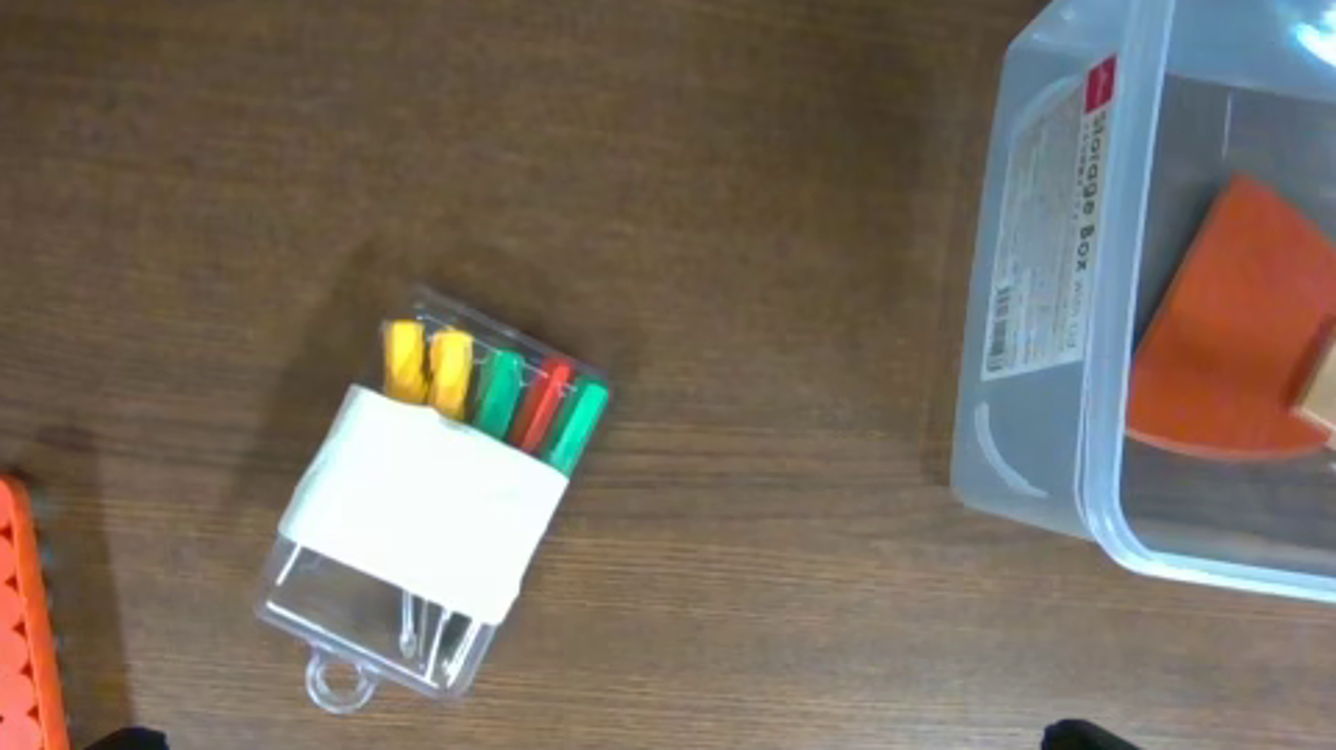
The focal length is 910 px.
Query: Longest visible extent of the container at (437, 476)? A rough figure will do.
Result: It measures roughly 0.14 meters.
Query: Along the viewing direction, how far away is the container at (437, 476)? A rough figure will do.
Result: 0.26 meters or so.
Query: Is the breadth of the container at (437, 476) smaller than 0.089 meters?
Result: yep
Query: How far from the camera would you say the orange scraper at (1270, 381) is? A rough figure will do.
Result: Roughly 0.31 meters.
